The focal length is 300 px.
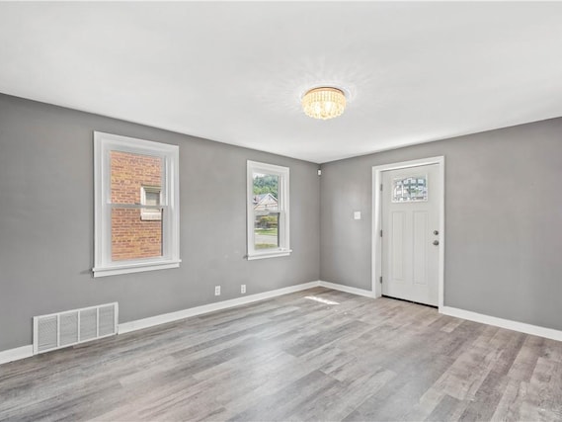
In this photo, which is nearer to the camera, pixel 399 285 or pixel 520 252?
pixel 520 252

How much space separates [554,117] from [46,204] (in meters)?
5.34

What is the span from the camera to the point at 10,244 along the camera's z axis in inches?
112

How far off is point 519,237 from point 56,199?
16.6 ft

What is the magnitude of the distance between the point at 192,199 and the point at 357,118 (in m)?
2.34

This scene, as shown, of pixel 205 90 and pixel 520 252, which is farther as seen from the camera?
pixel 520 252

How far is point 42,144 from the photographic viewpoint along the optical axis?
9.88ft

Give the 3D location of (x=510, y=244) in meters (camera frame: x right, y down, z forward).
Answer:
(2.75, 0.40, 3.46)

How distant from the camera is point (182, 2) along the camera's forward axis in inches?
62.9

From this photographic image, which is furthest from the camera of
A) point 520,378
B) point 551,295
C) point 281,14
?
point 551,295

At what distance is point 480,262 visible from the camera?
3706mm

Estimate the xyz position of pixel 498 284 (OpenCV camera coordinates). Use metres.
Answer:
(2.67, 0.90, 3.56)

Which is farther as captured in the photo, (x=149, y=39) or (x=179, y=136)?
(x=179, y=136)

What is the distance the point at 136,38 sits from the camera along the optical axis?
6.27 feet

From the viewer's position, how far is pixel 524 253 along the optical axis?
11.0 feet

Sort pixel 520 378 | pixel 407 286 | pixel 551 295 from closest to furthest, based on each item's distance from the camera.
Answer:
1. pixel 520 378
2. pixel 551 295
3. pixel 407 286

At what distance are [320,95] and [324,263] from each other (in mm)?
3814

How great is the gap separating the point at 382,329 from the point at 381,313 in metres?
0.60

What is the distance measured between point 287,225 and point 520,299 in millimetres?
3354

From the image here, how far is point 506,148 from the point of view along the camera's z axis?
3.49 m

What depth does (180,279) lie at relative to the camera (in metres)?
3.92

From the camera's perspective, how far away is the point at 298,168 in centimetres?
546

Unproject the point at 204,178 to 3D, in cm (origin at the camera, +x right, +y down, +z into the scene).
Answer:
(-105, -45, 419)
